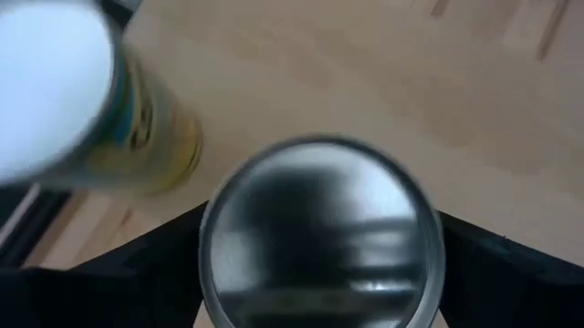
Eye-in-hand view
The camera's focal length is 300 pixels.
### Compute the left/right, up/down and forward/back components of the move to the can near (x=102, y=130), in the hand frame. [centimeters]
6.6 left, 3.6 up, 1.3 back

